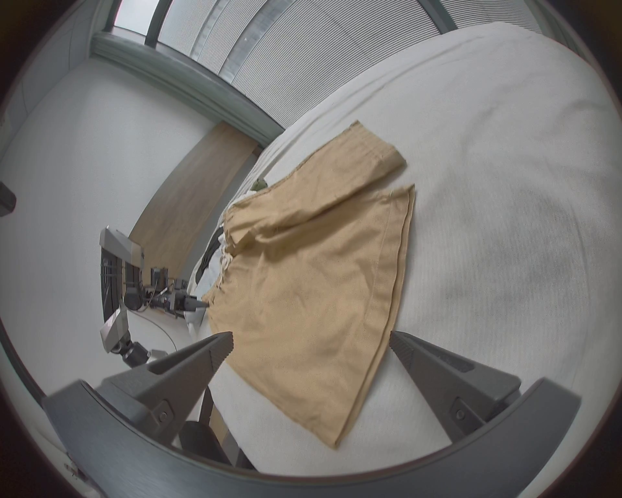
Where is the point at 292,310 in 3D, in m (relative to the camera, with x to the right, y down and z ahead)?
(-0.021, 0.072, 0.191)

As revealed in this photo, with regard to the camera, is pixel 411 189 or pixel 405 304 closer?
pixel 405 304

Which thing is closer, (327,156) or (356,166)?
(356,166)

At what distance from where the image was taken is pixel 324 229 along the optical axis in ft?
0.680

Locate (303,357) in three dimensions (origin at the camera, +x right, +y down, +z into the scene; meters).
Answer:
(-0.007, 0.102, 0.143)

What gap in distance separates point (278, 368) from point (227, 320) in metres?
0.195

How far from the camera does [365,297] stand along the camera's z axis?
0.132m

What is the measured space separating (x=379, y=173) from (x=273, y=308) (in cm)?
21.4

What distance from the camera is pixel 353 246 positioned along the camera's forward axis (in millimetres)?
165

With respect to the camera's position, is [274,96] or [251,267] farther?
[274,96]

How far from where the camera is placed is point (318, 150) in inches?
14.74

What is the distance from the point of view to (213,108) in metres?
0.984

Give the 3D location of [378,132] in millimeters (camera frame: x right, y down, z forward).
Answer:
(113, -194, 231)

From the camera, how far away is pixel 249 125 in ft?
3.745

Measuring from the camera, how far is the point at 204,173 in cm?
102.1

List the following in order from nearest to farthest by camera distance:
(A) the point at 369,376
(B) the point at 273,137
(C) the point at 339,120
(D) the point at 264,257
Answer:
(A) the point at 369,376
(D) the point at 264,257
(C) the point at 339,120
(B) the point at 273,137

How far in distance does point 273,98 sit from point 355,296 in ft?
5.081

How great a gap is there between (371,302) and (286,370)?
11.0cm

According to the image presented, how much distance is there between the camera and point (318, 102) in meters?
0.989

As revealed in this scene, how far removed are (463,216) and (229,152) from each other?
1499mm

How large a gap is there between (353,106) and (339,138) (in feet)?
0.579

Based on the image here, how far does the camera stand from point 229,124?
113.9 centimetres

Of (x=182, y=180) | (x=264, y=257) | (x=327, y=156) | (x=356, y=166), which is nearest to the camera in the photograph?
(x=356, y=166)
